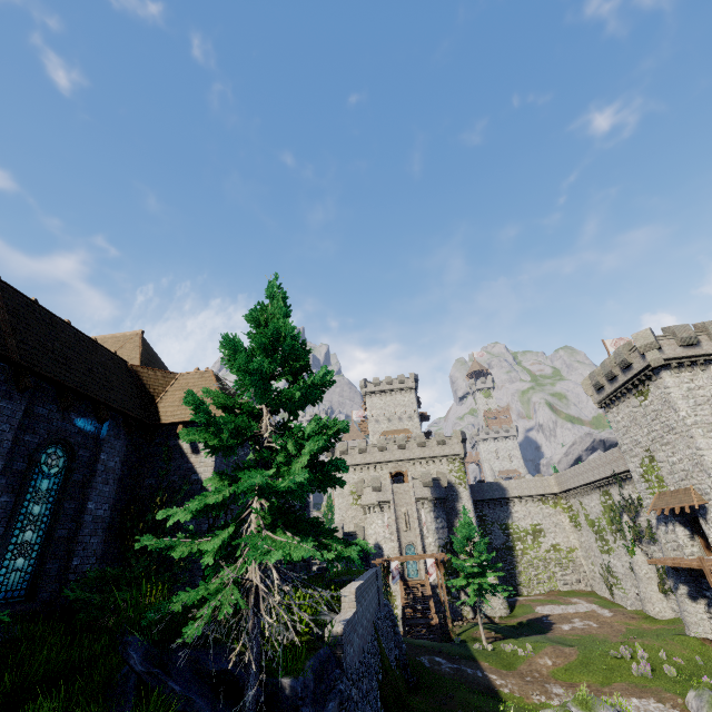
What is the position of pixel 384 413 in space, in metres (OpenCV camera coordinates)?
(5.40, 10.91, 67.81)

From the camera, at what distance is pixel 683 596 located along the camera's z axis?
29266mm

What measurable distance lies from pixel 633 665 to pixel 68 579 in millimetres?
33540

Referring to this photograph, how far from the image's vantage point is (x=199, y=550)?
25.1ft

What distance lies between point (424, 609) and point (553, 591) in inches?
914

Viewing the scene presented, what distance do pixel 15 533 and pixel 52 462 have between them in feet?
6.11

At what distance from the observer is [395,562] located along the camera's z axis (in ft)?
120

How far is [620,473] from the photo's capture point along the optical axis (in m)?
40.3

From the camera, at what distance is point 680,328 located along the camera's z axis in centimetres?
2950

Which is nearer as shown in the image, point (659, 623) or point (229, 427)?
point (229, 427)

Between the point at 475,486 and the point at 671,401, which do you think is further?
the point at 475,486

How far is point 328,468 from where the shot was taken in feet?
23.1

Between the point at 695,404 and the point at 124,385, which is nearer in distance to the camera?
the point at 124,385

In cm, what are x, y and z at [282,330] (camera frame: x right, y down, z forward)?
(-181, -61, 870)

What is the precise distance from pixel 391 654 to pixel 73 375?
20.9 m

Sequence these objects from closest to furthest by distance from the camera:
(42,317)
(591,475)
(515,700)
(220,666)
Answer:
1. (220,666)
2. (42,317)
3. (515,700)
4. (591,475)

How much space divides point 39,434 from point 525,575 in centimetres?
6160

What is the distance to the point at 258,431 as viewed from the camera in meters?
8.45

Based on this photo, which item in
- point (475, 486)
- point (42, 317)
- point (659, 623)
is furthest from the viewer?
point (475, 486)

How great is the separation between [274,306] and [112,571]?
7.64 m

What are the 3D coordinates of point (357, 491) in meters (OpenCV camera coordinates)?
(0.24, 19.39, 51.06)

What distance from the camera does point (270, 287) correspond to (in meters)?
10.5

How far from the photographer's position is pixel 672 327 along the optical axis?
2969 centimetres
